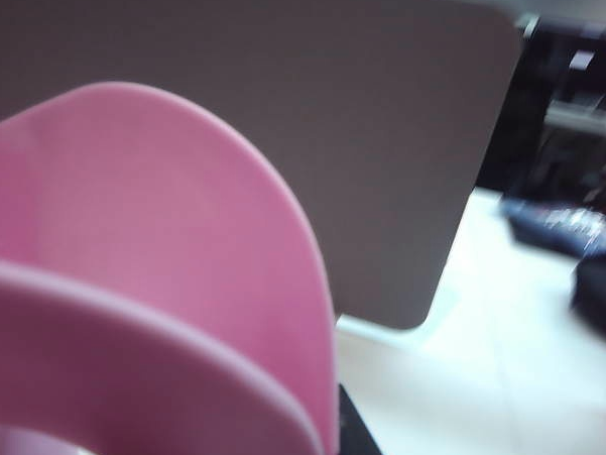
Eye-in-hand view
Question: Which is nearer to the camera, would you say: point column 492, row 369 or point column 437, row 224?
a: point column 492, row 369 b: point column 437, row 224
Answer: b

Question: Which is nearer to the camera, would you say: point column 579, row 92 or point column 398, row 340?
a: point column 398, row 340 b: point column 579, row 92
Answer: a

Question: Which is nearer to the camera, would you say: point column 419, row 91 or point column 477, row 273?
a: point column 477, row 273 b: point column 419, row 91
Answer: b

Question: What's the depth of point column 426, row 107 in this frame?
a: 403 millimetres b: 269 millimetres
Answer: a

